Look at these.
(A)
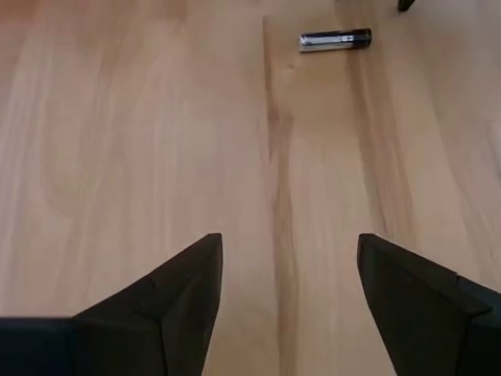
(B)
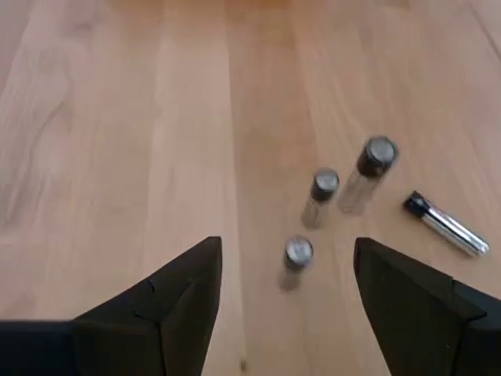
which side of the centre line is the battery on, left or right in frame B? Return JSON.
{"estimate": "right"}
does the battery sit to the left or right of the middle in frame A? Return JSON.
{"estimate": "right"}
